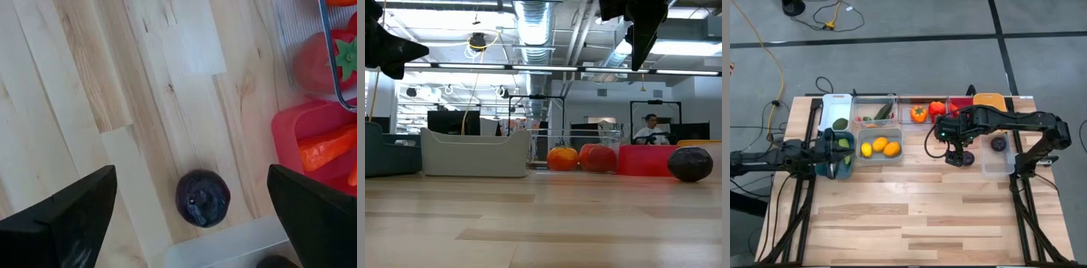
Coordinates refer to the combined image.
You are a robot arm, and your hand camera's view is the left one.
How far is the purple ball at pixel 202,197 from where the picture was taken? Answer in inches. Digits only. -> 10.6
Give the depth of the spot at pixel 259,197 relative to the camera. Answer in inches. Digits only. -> 13.1
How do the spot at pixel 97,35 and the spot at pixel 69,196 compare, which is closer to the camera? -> spot at pixel 69,196
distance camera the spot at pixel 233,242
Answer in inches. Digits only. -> 13.3
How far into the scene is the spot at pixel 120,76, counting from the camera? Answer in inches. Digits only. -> 11.4
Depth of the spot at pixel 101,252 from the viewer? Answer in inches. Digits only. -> 12.7
